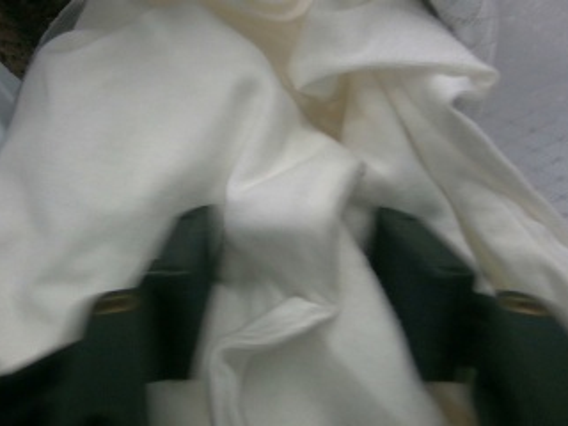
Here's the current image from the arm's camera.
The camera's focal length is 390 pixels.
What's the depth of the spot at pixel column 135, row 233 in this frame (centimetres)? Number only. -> 9.3
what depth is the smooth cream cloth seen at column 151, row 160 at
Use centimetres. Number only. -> 9.8
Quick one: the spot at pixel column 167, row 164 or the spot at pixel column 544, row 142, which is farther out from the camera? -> spot at pixel column 544, row 142
